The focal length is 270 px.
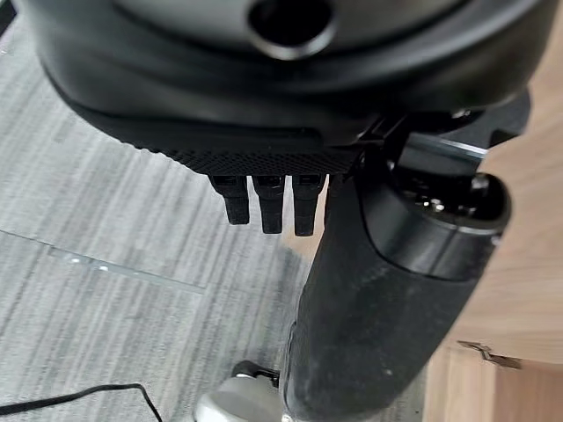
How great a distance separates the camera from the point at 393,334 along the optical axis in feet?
0.221

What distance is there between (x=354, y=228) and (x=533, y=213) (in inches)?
7.40

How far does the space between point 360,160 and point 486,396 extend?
0.672 m

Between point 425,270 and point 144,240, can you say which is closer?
point 425,270

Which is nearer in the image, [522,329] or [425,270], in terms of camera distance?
[425,270]

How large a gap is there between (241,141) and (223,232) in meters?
0.559

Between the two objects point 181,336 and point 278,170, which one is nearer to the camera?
point 278,170

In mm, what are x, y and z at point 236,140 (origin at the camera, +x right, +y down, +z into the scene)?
(-13, -19, 61)

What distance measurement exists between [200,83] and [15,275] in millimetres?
673

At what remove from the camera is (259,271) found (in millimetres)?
592

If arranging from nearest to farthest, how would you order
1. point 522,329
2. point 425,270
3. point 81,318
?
point 425,270
point 522,329
point 81,318

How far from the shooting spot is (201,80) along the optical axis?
0.161 ft

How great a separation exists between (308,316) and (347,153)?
0.166 ft

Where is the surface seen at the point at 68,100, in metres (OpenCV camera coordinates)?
(-0.048, -0.026, 0.056)

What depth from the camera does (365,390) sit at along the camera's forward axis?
79 mm

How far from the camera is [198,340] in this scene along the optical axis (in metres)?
0.532

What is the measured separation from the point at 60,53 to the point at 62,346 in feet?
2.102

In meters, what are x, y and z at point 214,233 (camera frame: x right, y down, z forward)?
(-0.179, 0.027, 0.596)

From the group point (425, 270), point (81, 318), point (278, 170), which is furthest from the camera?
point (81, 318)

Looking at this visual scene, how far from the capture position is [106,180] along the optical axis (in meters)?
0.567

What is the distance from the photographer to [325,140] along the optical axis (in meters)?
0.062

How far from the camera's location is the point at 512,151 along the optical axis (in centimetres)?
15.3

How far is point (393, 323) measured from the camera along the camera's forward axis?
66 mm
